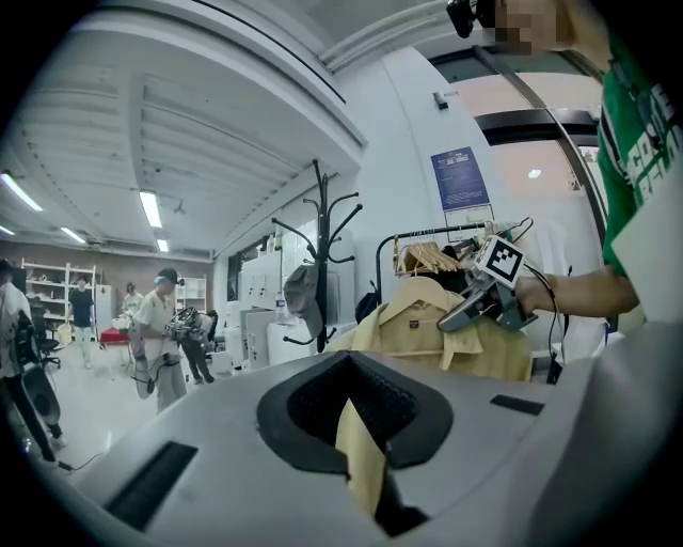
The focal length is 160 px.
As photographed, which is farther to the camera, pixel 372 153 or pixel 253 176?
pixel 253 176

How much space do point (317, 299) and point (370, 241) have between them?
2.608 ft

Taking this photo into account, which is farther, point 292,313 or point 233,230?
point 233,230

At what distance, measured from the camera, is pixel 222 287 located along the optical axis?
408.2 cm

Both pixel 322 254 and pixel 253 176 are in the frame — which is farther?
pixel 253 176

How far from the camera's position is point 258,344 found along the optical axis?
1.015m

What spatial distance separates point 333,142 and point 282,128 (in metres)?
0.397

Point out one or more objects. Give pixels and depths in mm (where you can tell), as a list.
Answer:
- beige fabric (361, 454)
- shirt (448, 331): 260 mm

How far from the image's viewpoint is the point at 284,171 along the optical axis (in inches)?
65.93

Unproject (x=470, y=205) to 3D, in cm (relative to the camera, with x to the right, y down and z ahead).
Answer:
(77.2, -41.3, 79.3)

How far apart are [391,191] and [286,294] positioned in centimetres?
107.6

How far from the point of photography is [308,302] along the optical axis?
0.556 meters

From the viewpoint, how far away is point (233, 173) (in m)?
1.546

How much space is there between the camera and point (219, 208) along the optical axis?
89.01 inches

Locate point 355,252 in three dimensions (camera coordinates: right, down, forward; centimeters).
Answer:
(9.9, -16.6, 129.8)

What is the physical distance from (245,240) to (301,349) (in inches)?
132.43

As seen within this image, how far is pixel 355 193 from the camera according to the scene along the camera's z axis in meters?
0.715

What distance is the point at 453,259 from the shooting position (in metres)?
0.606
